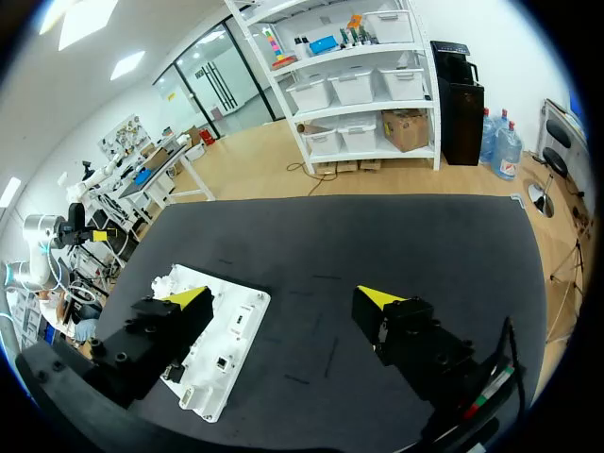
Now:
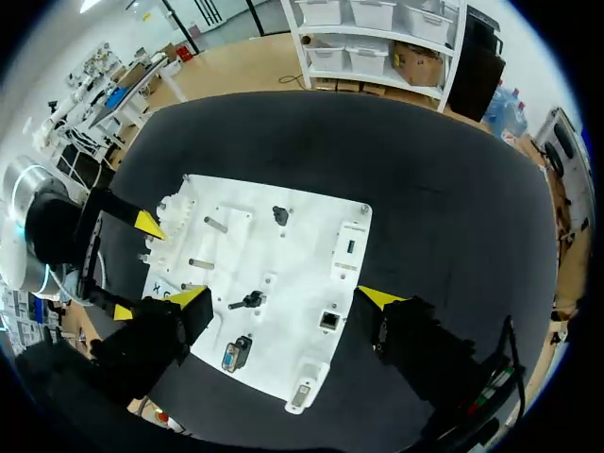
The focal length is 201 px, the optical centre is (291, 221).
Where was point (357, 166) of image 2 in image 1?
[268, 264]
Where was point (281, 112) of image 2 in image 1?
[236, 221]
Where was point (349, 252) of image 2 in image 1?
[236, 323]
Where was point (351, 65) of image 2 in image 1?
[346, 145]
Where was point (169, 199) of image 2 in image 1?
[159, 278]
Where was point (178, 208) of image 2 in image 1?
[165, 285]
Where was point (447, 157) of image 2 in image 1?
[352, 242]
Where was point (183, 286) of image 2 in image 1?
hidden
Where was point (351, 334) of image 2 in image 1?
[241, 379]
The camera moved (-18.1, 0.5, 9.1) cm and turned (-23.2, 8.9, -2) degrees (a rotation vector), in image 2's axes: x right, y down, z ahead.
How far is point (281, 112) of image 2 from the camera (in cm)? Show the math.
Same point in image 1: (236, 221)
Lens distortion: too large to triangulate
Depth by eye ≈ 31.5 cm
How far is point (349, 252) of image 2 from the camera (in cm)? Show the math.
Same point in image 1: (236, 323)
Lens distortion: too large to triangulate
Depth by eye ≈ 18.7 cm
